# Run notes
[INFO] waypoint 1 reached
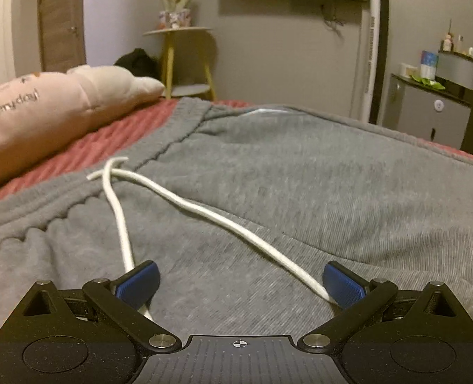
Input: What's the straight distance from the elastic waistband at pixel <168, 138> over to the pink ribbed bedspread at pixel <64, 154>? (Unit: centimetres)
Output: 15 centimeters
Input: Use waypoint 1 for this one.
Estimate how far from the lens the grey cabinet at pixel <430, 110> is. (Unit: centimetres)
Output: 102 centimeters
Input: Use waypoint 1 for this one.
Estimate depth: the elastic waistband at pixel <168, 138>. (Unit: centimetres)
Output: 27 centimeters
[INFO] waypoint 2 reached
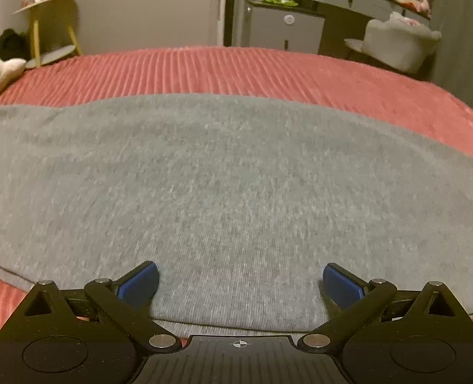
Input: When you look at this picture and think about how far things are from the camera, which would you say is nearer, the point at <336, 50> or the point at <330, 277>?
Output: The point at <330, 277>
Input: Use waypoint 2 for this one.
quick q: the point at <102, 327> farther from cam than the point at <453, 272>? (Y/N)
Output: N
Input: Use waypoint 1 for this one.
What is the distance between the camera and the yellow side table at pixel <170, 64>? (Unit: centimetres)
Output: 172 centimeters
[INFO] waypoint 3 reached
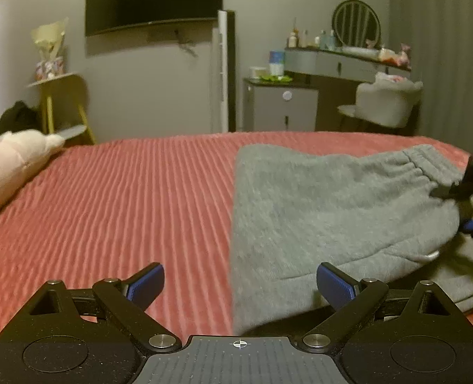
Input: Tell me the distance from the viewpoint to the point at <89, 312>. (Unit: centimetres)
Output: 8 centimeters
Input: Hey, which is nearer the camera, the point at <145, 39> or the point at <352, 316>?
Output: The point at <352, 316>
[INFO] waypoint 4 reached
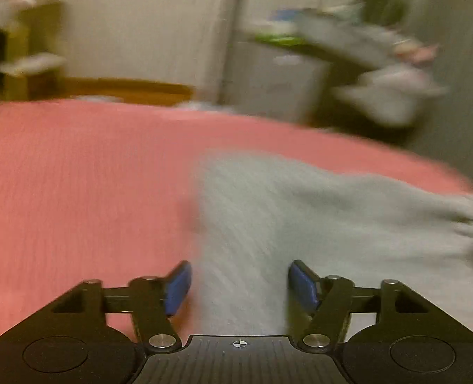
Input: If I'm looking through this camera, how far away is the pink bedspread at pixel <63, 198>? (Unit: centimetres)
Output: 24 centimeters
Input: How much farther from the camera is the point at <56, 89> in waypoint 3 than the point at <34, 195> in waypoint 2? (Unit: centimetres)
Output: 146 centimeters
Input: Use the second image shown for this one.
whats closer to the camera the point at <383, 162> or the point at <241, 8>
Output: The point at <383, 162>
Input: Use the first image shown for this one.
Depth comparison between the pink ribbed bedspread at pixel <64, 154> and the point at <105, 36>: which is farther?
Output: The point at <105, 36>
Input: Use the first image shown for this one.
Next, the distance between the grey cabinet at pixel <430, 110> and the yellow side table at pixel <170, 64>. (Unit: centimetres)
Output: 173 centimeters
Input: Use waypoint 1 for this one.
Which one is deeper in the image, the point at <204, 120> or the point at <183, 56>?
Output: The point at <183, 56>
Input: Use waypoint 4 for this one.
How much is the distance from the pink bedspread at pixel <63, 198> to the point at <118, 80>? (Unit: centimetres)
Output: 169 centimeters
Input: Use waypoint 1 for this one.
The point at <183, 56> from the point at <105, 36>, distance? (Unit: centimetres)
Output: 102 centimeters
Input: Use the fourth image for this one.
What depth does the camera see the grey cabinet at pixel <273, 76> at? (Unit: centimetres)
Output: 122 centimeters
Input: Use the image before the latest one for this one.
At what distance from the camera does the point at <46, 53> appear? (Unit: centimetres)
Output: 131 centimeters
